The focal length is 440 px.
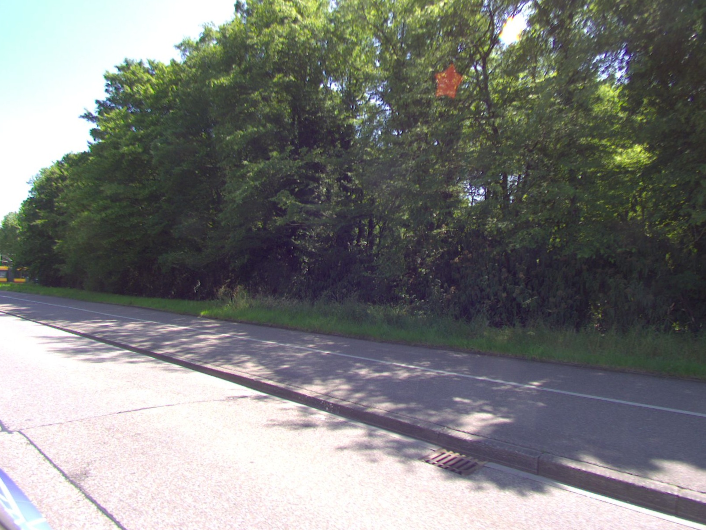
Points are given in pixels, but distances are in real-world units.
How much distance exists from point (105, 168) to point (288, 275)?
14529 millimetres

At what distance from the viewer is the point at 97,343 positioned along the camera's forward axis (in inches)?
427

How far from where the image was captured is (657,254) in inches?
399

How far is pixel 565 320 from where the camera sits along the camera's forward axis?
10.5 metres

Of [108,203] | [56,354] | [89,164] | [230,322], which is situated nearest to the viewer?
[56,354]

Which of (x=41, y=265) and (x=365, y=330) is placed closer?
(x=365, y=330)

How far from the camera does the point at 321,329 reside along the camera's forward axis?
1224 centimetres

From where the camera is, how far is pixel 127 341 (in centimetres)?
1073

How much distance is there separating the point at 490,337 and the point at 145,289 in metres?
26.7

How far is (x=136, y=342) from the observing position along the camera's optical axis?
10.7 meters

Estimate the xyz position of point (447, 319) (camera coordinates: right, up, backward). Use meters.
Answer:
(2.30, -1.27, -10.67)

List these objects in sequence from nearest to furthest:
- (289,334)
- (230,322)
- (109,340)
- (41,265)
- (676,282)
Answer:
1. (676,282)
2. (109,340)
3. (289,334)
4. (230,322)
5. (41,265)

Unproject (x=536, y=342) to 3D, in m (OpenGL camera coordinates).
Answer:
(3.83, -1.56, -9.21)

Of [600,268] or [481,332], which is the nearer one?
[481,332]

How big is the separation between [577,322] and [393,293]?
794 cm

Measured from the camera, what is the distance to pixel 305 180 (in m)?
20.3

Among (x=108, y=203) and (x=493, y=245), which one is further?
(x=108, y=203)

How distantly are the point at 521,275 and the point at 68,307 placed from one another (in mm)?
22481

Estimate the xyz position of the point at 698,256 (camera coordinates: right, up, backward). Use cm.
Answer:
(777, 19, -998)

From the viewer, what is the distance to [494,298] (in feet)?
36.1

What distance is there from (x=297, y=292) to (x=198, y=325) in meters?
4.47

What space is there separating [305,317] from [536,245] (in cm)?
685

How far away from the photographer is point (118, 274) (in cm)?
2738
